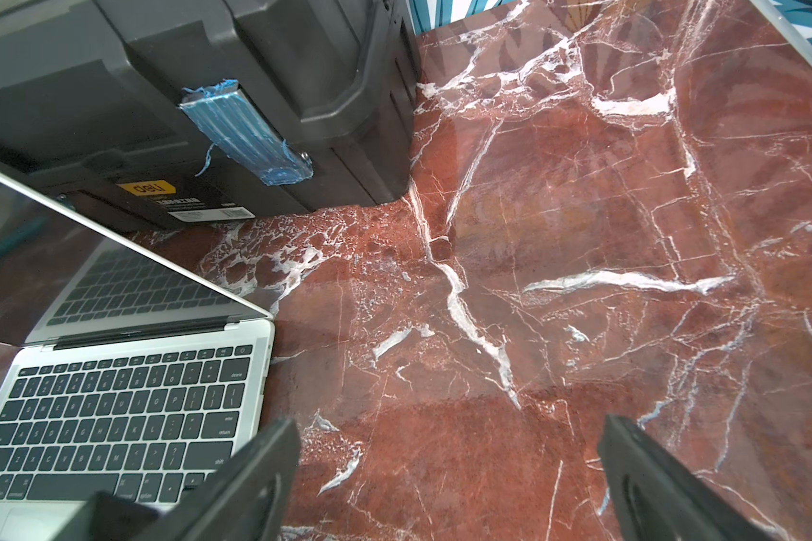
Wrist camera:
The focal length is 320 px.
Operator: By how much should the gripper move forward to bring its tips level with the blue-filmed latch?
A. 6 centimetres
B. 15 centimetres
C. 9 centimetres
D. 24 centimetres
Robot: B
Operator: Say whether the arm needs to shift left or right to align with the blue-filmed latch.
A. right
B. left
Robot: B
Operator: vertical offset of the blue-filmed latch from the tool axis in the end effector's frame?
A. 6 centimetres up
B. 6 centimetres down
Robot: A
